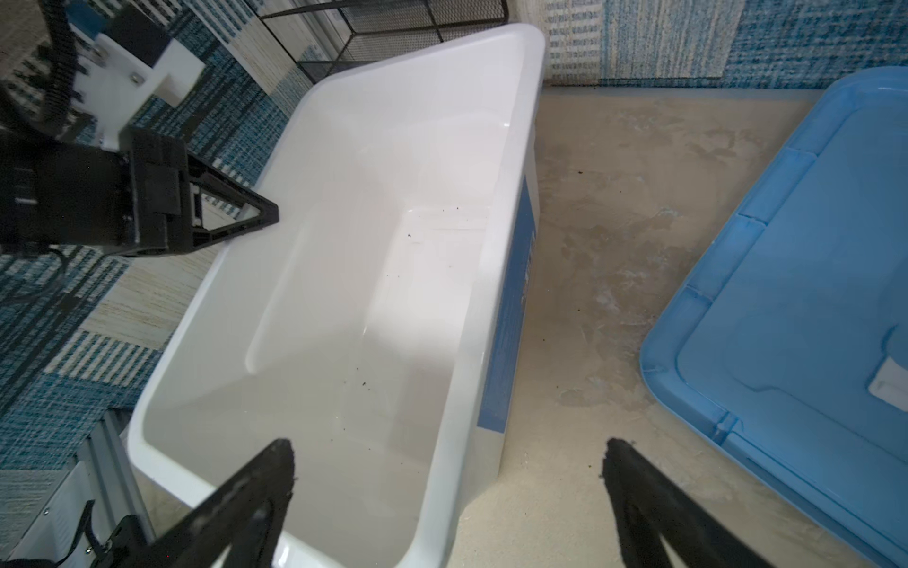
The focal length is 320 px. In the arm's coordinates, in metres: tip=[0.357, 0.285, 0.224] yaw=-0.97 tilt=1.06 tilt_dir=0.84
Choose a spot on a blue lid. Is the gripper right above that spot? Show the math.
Blue lid: pixel (786, 295)
Where the gripper would land: (546, 477)
Offset right in the image ≈ 0.196 m
Offset up in the image ≈ 0.108 m
Image right, in the arm's axes = (cos(yaw), sin(yaw)) = (cos(-0.97), sin(-0.97)) = (0.565, -0.825)
Image up, in the arm's axes = (-sin(yaw), cos(yaw)) = (0.825, 0.565)
Move = offset right · image right + offset up · image up = 0.196 · (0.565, -0.825) + 0.108 · (0.825, 0.565) = (0.200, -0.101) m
Target = tip + move = (0.357, 0.285) + (0.200, -0.101) = (0.557, 0.184) m
Distance to move = √(0.200² + (-0.101)²) = 0.224 m
Lined up (within 0.02 m)? 0.224 ≥ 0.02, so no
